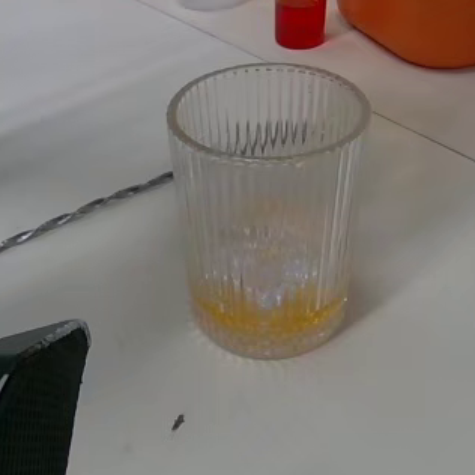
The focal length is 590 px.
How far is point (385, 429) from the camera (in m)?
0.213
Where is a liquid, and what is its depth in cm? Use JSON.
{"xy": [301, 8], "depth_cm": 42.2}
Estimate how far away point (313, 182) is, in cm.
18.2
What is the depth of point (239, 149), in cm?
23.2
